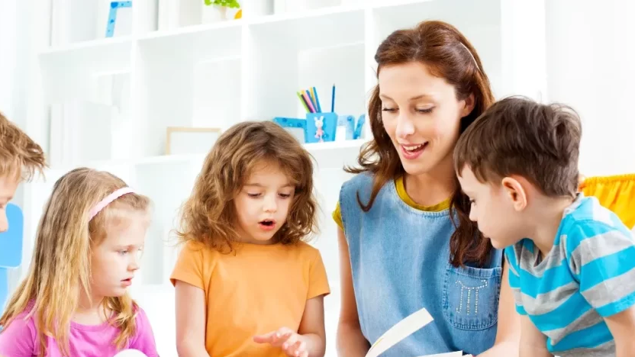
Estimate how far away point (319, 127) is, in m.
2.199
